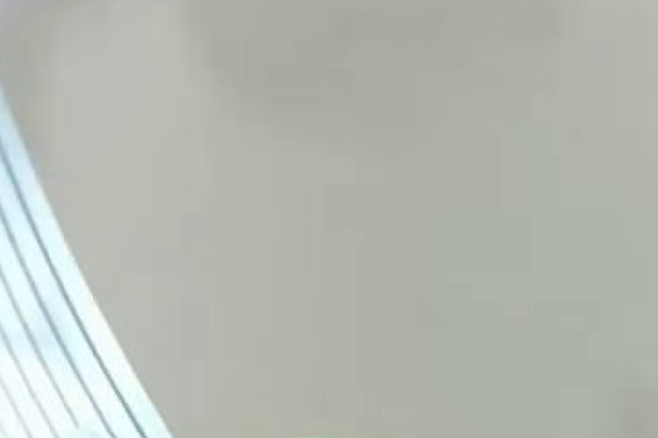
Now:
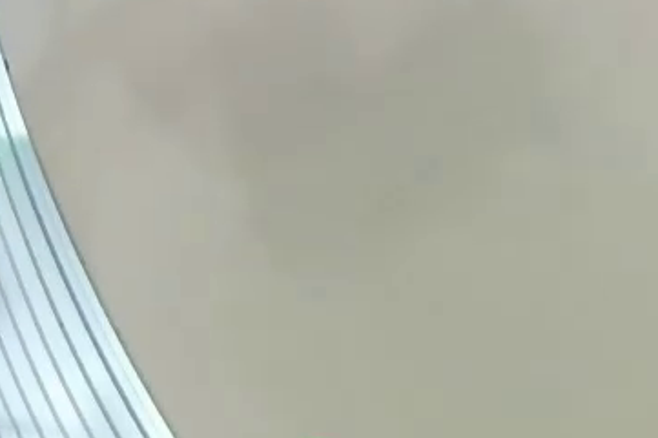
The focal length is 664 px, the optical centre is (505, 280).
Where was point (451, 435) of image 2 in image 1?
[420, 378]
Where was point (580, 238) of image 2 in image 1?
[580, 172]
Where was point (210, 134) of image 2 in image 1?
[173, 17]
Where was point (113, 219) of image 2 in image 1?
[60, 112]
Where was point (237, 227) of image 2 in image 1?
[197, 127]
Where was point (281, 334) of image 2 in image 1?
[240, 253]
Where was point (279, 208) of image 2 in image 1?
[245, 109]
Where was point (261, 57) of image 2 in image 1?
out of view
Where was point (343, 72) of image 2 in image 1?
out of view
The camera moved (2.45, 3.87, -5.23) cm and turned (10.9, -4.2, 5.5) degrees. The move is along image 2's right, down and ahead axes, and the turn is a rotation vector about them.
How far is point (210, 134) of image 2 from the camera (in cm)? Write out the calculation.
Same point in image 1: (173, 17)
Lens distortion: too large to triangulate
Estimated depth ≈ 52.9 cm
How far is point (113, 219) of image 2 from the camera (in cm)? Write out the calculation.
Same point in image 1: (60, 112)
Lens distortion: too large to triangulate
Estimated depth ≈ 50.7 cm
